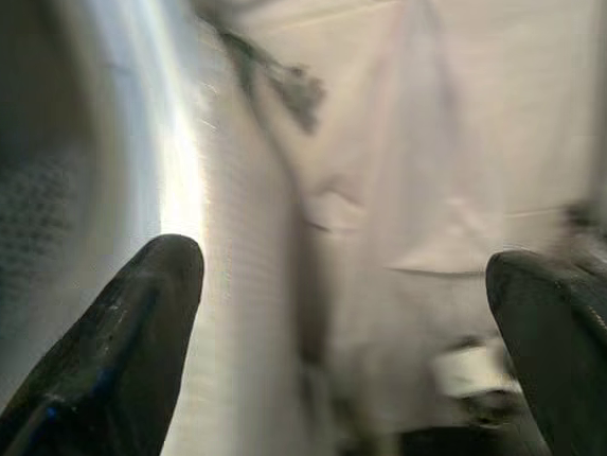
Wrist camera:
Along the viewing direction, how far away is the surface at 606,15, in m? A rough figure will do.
0.37m.
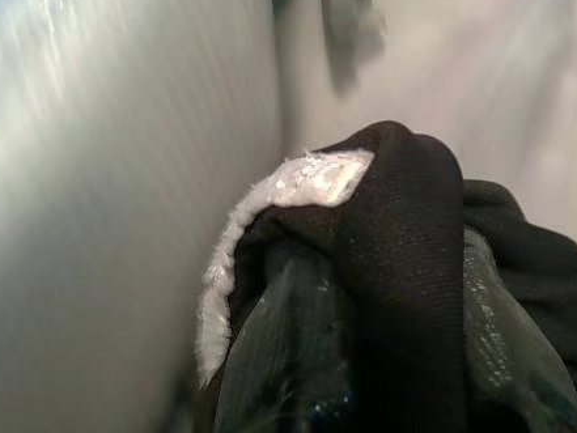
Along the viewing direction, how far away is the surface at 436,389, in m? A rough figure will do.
0.06m.
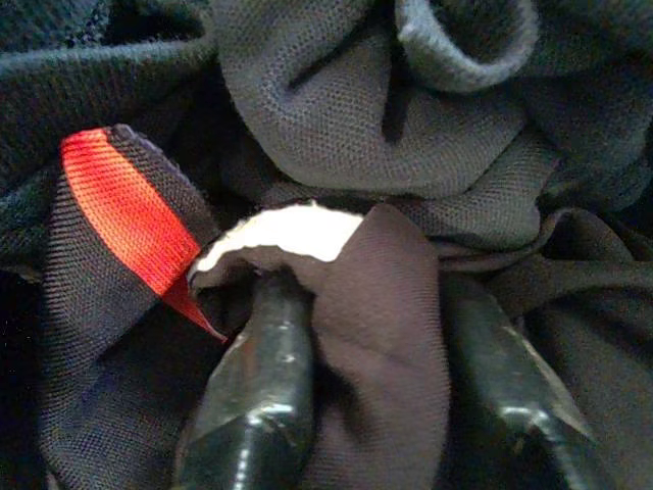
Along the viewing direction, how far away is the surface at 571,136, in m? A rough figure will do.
0.07m.
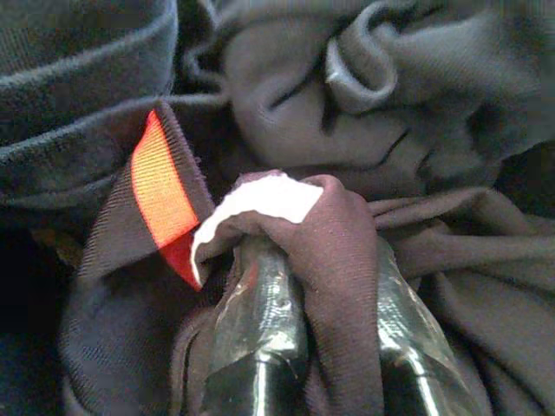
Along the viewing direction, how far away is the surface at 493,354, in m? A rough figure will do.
0.08m.
